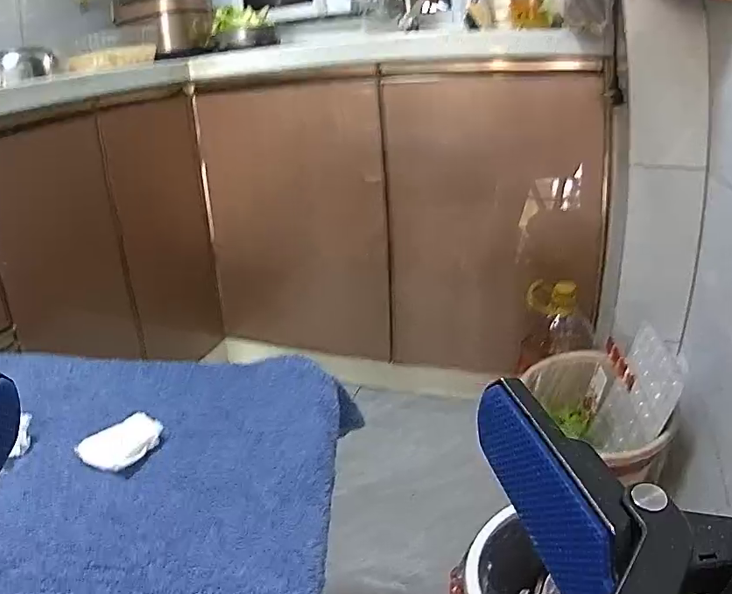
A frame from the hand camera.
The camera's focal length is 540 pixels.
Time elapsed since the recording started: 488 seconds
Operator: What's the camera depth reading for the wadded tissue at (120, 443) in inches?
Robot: 16.6 in
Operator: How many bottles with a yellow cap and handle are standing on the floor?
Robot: Just one
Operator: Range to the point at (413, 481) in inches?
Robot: 40.2 in
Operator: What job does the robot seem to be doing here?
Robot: It seems to be picking up crumpled white tissues to put in a bin.
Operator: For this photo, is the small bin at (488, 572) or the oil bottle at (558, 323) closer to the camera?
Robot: the small bin
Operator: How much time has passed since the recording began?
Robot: 488 seconds have passed since the recording began.
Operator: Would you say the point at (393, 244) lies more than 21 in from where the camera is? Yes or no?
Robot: yes
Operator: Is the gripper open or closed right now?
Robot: The gripper is open, with its fingers spread wide apart.
